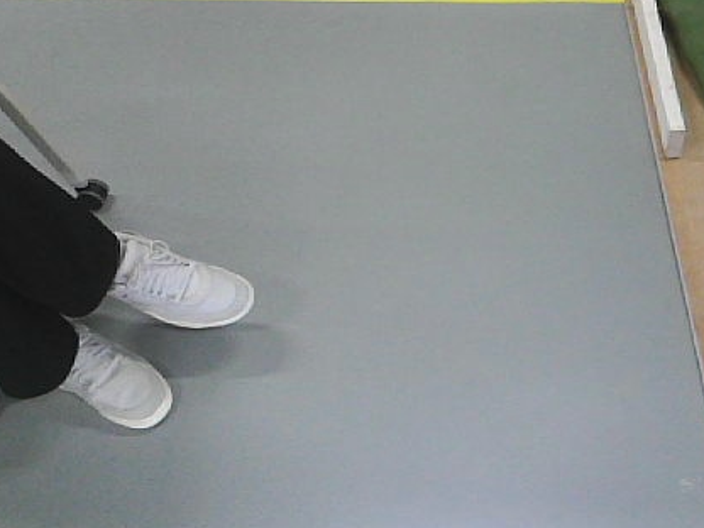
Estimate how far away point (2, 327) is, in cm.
113.3
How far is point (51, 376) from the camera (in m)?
1.244
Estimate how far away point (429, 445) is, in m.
1.342
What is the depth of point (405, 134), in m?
1.787
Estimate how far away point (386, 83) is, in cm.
189.7
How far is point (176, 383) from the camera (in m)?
1.425
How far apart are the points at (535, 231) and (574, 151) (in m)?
0.229
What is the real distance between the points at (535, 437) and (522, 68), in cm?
90.6
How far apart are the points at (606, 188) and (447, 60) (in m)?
0.529
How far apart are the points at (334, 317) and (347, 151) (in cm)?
40.9
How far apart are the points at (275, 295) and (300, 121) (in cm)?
44.3
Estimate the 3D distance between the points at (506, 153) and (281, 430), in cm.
73.6
